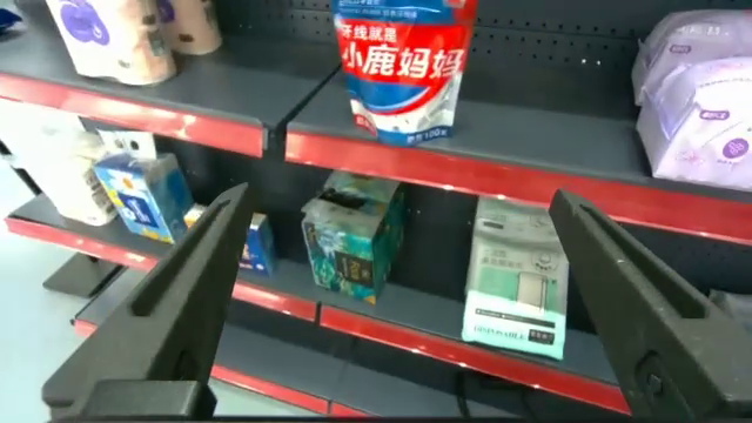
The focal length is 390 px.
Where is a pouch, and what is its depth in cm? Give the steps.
Pixel: (405, 65)
Opposite edges: (346, 72), (462, 72)
Size in the image = 462 - 346 = 116 px
Physical size ≈ 12.8 cm
Depth = focal length · physical size / size in the image = 390 · 12.8 / 116 = 43.0 cm
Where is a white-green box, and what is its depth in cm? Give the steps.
Pixel: (514, 288)
Opposite edges: (467, 271), (567, 283)
Size in the image = √((567 - 467)² + (283 - 271)²) = 101 px
Physical size ≈ 17.6 cm
Depth = focal length · physical size / size in the image = 390 · 17.6 / 101 = 68.0 cm
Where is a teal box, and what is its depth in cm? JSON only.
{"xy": [353, 235], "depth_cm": 62.7}
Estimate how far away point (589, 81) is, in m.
0.574
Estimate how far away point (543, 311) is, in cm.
67.0
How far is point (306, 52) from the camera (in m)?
0.659
